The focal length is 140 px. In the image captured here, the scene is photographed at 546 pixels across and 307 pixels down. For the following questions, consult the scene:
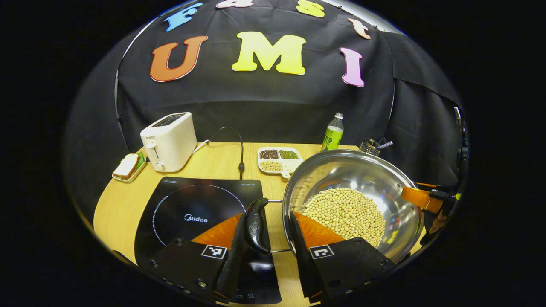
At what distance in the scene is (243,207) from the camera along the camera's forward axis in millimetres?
237

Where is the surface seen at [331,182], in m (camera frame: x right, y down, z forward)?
(0.110, 0.055, 0.228)

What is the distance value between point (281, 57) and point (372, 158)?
2.077ft

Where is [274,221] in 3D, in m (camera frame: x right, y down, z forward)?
(0.007, 0.160, 0.261)

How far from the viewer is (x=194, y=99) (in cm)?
51.3

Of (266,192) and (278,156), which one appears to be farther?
(278,156)

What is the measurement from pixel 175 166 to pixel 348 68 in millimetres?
971

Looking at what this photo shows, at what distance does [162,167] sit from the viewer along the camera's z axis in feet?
1.00

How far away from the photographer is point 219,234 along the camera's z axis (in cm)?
8.7

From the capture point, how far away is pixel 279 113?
632 millimetres

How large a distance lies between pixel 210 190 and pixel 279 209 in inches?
6.39

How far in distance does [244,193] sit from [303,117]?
1.805ft

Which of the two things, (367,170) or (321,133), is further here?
(321,133)

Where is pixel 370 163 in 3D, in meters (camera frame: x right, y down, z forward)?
(0.189, 0.016, 0.210)

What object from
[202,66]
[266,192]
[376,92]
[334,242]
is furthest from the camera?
[376,92]

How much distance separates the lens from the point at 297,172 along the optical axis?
0.18 metres

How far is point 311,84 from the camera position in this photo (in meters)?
0.58

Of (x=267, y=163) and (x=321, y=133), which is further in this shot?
(x=321, y=133)

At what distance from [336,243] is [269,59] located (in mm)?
729

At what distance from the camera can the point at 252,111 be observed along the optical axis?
604mm

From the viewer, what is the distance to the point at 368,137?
0.81 meters

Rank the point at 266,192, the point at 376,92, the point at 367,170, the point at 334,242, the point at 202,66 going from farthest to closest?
the point at 376,92
the point at 202,66
the point at 266,192
the point at 367,170
the point at 334,242

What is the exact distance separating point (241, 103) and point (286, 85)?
238 millimetres
